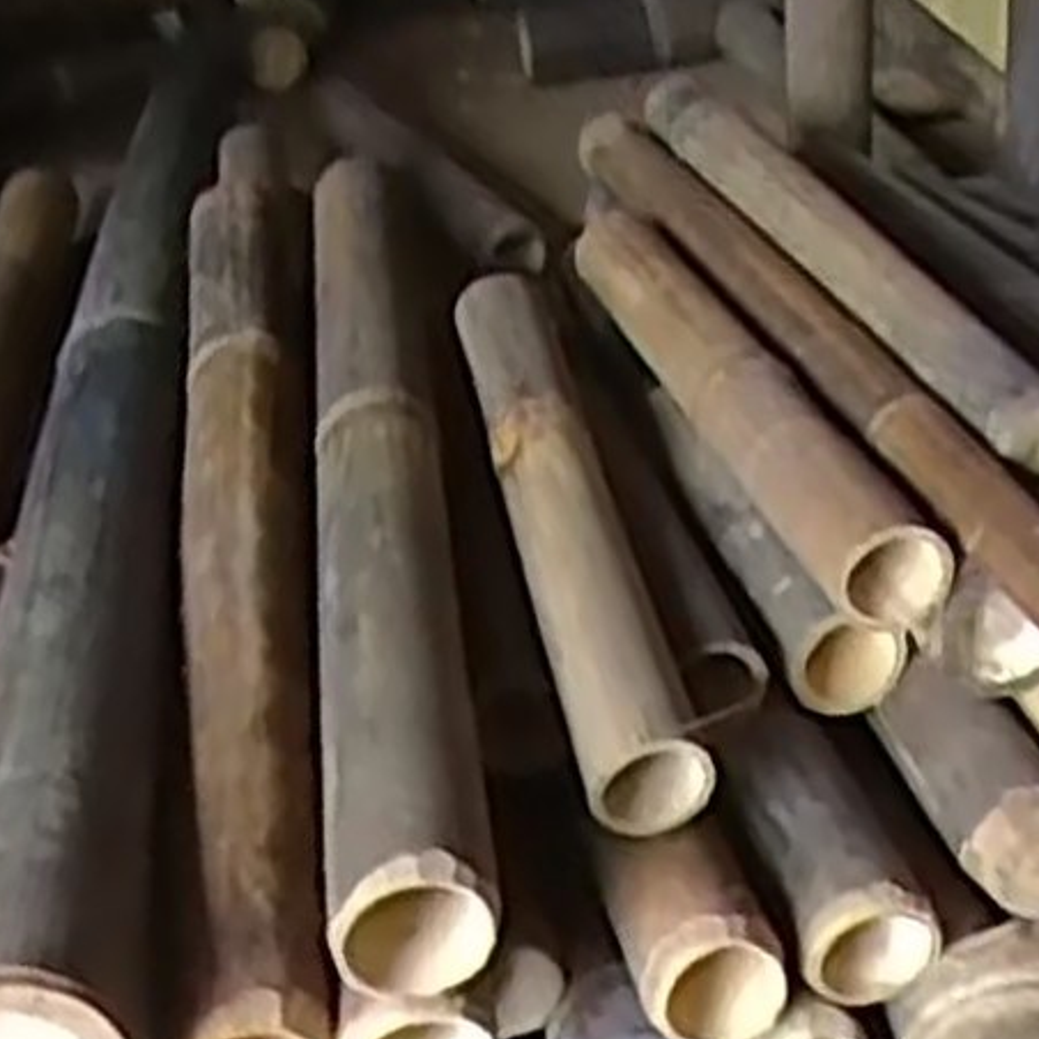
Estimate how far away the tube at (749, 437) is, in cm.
92.2
